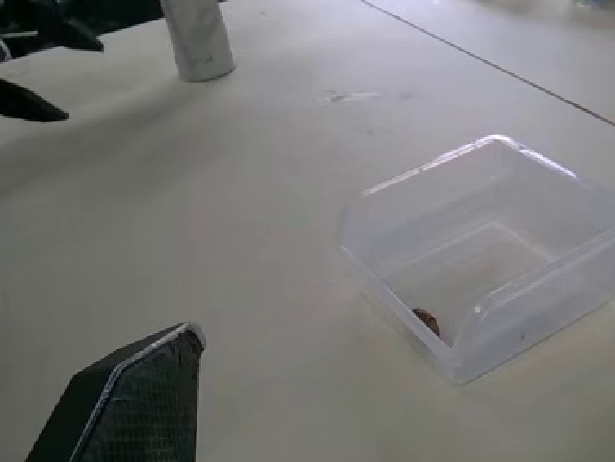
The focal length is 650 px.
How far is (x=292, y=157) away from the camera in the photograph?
1.441ft

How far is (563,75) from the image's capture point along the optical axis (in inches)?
18.61

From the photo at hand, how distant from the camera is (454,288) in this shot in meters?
0.300

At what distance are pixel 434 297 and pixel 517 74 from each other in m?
0.264

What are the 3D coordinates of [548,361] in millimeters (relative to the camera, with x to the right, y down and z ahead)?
(97, 52, 250)

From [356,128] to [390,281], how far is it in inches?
6.95

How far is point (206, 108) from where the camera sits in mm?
530

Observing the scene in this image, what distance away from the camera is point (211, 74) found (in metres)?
0.579

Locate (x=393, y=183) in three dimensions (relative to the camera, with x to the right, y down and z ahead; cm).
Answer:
(4.4, -2.3, 32.3)

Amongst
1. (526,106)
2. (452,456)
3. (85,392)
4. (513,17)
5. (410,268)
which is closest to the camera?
(85,392)

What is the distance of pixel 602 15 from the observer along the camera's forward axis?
1.829 feet

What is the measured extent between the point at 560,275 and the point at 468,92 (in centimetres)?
25.4

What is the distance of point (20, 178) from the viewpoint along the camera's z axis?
0.464m

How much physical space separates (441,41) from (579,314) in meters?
0.371

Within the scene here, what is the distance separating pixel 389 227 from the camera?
324 millimetres

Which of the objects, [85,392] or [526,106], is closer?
[85,392]

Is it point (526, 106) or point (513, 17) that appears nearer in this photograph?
point (526, 106)

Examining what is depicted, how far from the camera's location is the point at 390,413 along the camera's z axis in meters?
0.243

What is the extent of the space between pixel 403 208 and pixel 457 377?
0.107 m

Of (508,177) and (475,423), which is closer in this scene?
(475,423)

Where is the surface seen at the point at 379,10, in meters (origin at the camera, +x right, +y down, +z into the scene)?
(0.075, -0.225, 0.673)

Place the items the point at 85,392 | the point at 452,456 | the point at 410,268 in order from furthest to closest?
the point at 410,268 > the point at 452,456 > the point at 85,392
